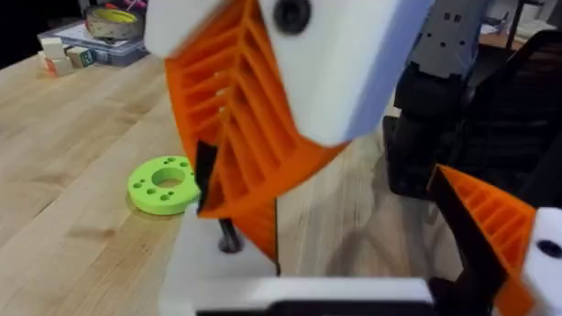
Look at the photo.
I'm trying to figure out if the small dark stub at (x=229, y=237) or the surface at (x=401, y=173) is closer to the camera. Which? the small dark stub at (x=229, y=237)
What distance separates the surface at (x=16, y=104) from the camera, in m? 0.514 metres
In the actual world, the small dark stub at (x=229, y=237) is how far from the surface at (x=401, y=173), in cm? 34.8 centimetres
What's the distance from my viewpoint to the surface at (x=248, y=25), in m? 0.113 metres
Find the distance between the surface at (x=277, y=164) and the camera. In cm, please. 11.6 centimetres
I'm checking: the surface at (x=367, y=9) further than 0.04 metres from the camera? yes
